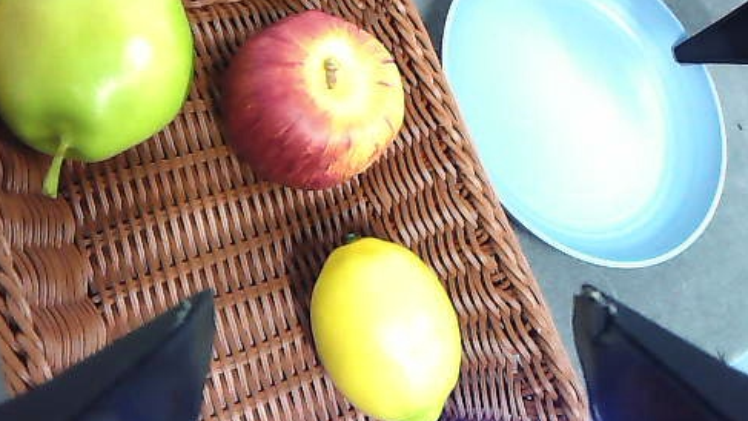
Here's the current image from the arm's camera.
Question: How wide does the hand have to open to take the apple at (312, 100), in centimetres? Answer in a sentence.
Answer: For the apple at (312, 100), the width is 7.4 centimetres.

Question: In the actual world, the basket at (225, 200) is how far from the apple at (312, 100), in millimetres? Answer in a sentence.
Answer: The distance separating the basket at (225, 200) and the apple at (312, 100) is roughly 74 millimetres.

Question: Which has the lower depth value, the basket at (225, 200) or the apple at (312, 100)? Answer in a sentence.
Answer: Of the basket at (225, 200) and the apple at (312, 100), nearest the camera position is the apple.

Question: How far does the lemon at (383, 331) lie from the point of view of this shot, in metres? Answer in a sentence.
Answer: From the viewpoint of this photo, the lemon at (383, 331) is 0.267 metres away.

